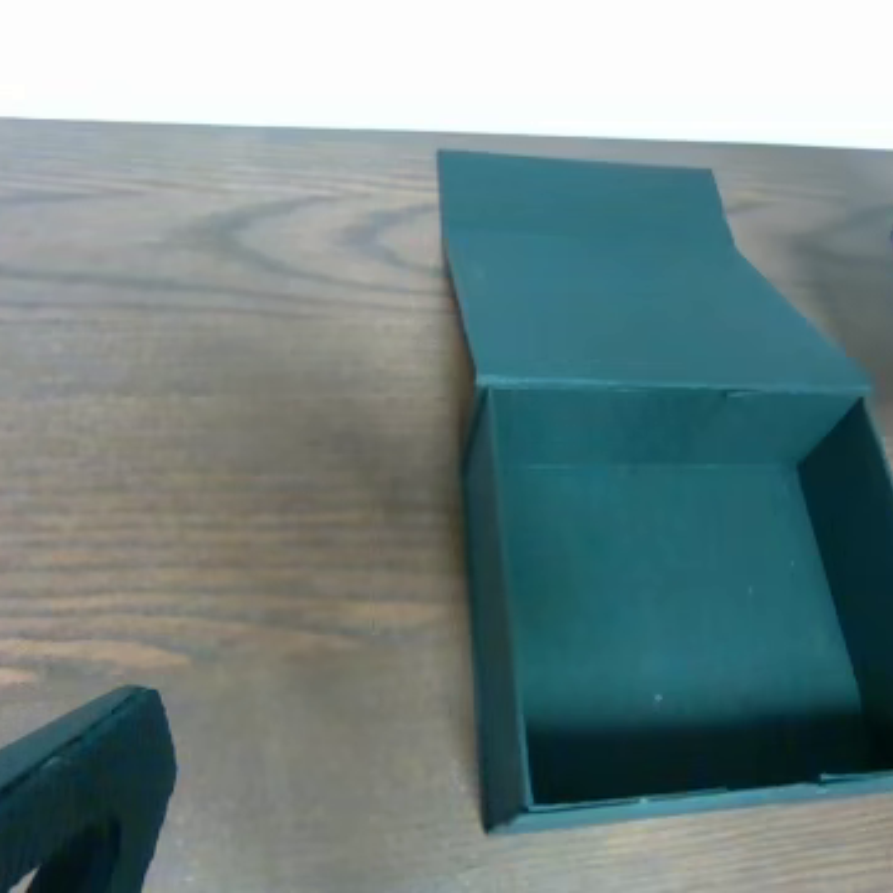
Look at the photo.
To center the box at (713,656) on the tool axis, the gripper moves 90mm to the right and 200mm down.
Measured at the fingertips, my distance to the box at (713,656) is 331mm.
